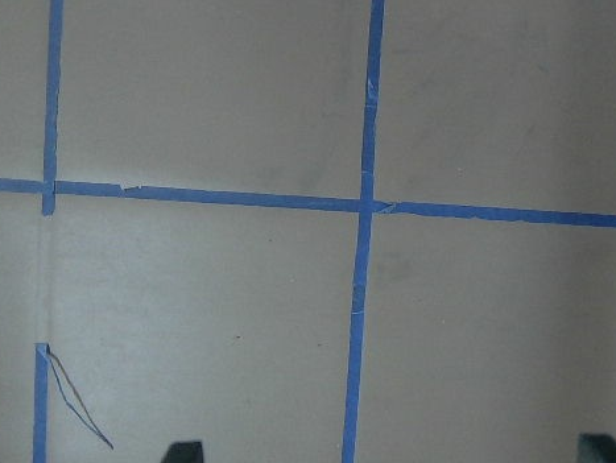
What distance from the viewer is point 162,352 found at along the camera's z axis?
0.495 m

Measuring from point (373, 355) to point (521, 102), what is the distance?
0.756ft

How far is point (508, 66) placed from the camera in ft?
1.533

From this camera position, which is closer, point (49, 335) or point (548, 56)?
point (548, 56)

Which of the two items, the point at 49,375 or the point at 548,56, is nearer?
the point at 548,56

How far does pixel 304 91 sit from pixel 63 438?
337 mm

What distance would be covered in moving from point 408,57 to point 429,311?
0.656 feet

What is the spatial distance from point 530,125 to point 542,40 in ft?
0.217

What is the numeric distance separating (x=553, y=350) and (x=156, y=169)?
34.6cm

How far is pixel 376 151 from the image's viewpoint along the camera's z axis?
476 mm

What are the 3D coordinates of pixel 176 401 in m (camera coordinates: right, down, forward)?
(-0.105, 0.136, 0.498)

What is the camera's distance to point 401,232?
0.480m

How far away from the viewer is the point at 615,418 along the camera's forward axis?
0.485 meters

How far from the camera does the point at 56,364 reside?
499mm

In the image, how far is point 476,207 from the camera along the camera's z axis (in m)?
0.477

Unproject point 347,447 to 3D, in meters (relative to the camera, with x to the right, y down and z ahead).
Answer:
(0.032, 0.175, 0.495)

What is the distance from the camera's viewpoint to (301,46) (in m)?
0.472

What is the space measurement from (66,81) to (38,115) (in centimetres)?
3.4

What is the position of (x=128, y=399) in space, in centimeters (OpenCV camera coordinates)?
(-14.3, 13.4, 49.9)

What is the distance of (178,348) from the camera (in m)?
0.494
